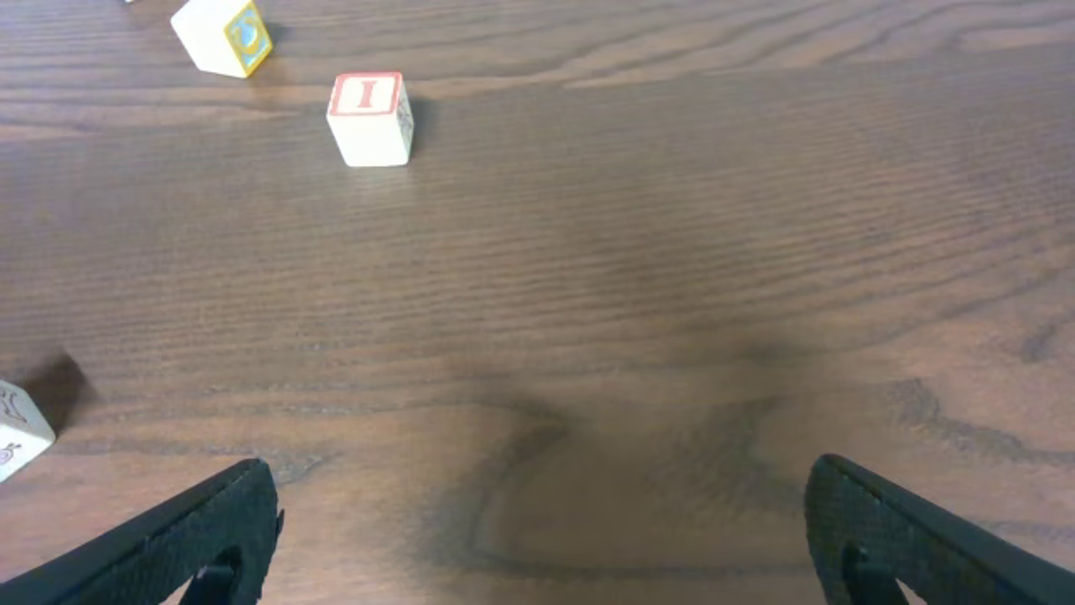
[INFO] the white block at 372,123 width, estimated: 37mm.
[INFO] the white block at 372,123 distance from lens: 237mm.
